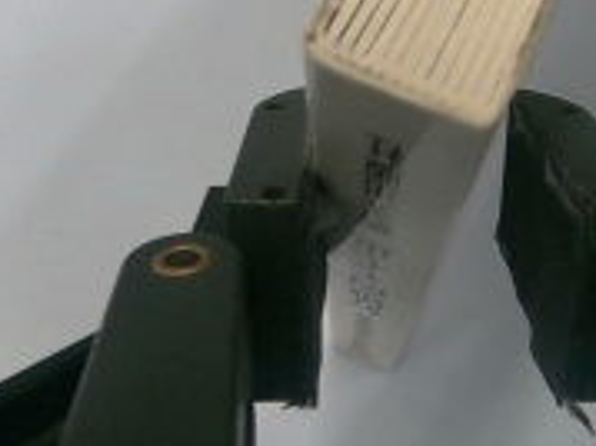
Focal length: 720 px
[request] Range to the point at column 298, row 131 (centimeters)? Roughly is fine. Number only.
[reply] 9
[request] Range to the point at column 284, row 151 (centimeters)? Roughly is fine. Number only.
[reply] 9
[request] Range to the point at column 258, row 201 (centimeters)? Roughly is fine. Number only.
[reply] 8
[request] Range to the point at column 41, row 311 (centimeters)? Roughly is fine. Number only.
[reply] 18
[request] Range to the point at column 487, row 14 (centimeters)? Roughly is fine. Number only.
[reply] 7
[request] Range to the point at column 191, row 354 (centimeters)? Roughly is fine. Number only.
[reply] 6
